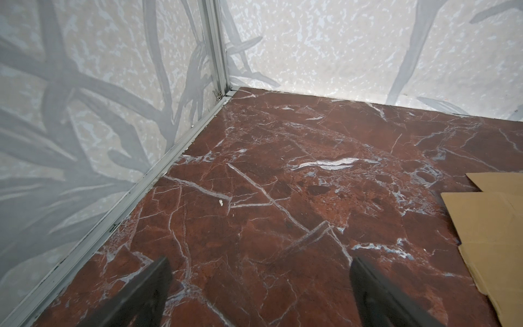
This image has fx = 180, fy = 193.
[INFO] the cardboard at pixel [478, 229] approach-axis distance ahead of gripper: 7.2 centimeters
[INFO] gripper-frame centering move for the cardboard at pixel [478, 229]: right 21.9 centimeters, then down 5.0 centimeters
